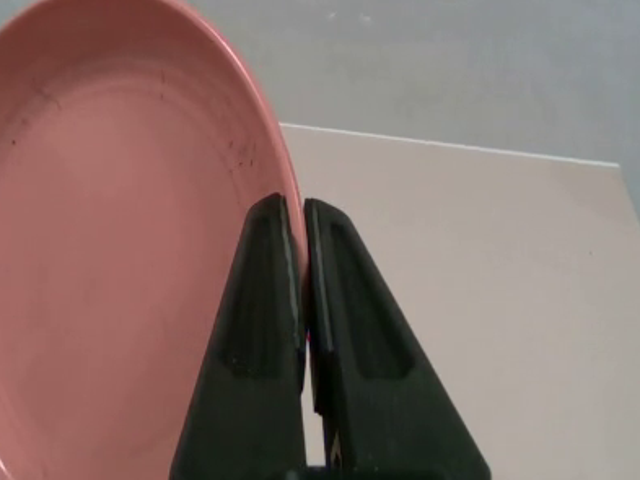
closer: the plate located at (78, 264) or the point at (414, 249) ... The plate located at (78, 264).
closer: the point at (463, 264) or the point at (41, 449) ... The point at (41, 449).
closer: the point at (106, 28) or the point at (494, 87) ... The point at (106, 28).
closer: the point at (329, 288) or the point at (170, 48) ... The point at (329, 288).
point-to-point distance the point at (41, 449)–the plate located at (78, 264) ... 2.5 inches.
